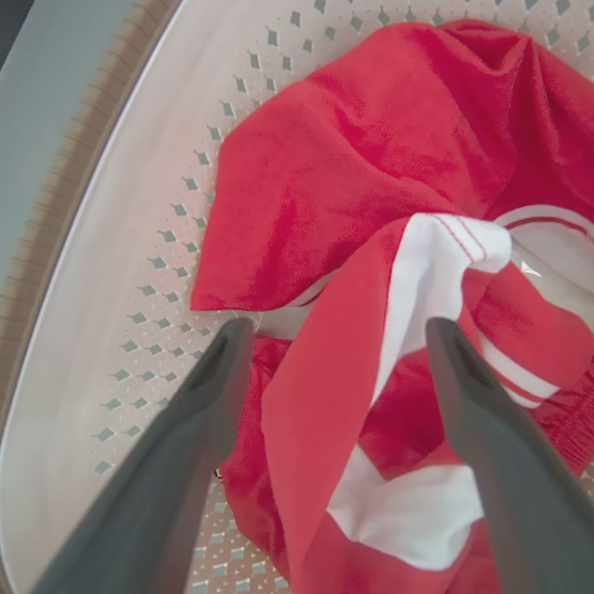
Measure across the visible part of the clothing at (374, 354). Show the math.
Real size ≈ 23.8 cm
Edge pixels: (247, 537), (573, 69)
Size in the image = √((573 - 247)² + (537 - 69)²) = 570 px
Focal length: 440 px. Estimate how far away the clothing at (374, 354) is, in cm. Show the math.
Distance from the camera = focal length · real size / size in the image = 440 · 23.8 / 570 = 18.4 cm
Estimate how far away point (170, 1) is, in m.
0.146
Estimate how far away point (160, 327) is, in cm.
18.3
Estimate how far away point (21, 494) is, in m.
0.134
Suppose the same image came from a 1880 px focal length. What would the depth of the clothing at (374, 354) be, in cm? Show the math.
Distance from the camera = focal length · real size / size in the image = 1880 · 23.8 / 570 = 78.5 cm
